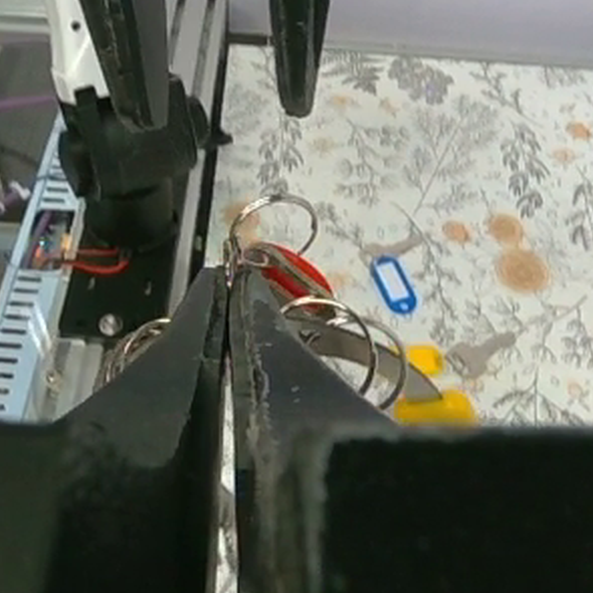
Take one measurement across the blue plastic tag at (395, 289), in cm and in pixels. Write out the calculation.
Real size ≈ 4.5 cm
Opposite edges: (380, 258), (407, 312)
Apparent size = √((407 - 380)² + (312 - 258)²) = 60 px
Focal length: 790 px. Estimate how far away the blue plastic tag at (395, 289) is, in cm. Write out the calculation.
Distance = focal length × real size / apparent size = 790 × 4.5 / 60 = 59.2 cm
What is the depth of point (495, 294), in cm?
55.9
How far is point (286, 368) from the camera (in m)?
0.095
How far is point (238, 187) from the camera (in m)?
0.622
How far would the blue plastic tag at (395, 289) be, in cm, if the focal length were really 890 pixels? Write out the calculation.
Distance = focal length × real size / apparent size = 890 × 4.5 / 60 = 66.8 cm
